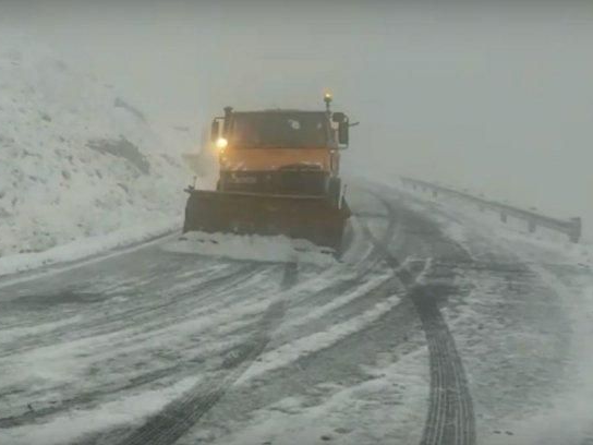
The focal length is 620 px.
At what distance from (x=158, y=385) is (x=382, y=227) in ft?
34.3

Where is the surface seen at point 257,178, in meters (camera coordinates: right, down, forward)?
(-0.68, -0.78, 10.93)

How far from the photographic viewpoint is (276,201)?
9.97 meters

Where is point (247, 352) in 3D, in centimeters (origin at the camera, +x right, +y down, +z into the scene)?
(-40, 108, 513)

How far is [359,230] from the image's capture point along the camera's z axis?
13.6m

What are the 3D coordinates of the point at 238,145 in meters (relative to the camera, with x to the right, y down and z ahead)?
(-1.10, -1.45, 11.73)

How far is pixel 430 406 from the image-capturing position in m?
4.17

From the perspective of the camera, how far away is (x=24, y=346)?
508cm

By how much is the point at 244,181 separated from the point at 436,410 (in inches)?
293

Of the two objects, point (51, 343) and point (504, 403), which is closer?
point (504, 403)

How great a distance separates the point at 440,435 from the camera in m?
3.71

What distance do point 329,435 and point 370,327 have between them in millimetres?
2516

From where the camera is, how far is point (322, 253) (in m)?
9.76

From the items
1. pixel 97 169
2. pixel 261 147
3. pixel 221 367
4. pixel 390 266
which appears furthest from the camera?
pixel 97 169

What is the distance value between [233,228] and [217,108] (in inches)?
1917

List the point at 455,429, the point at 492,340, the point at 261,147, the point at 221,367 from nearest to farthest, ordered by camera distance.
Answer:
the point at 455,429 → the point at 221,367 → the point at 492,340 → the point at 261,147

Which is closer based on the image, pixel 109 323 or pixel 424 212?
pixel 109 323

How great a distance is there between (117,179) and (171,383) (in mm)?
12703

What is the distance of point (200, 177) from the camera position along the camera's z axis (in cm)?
2382

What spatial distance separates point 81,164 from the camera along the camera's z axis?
15.6m

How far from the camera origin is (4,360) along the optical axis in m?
4.70

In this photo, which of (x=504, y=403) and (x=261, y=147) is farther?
(x=261, y=147)

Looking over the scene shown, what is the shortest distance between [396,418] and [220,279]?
442 cm
